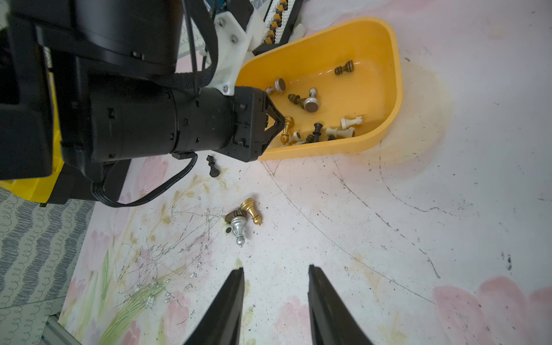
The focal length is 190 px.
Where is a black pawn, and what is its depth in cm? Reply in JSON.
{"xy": [213, 173], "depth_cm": 36.8}
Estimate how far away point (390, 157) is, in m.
0.249
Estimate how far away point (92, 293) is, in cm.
46.4
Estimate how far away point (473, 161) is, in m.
0.210
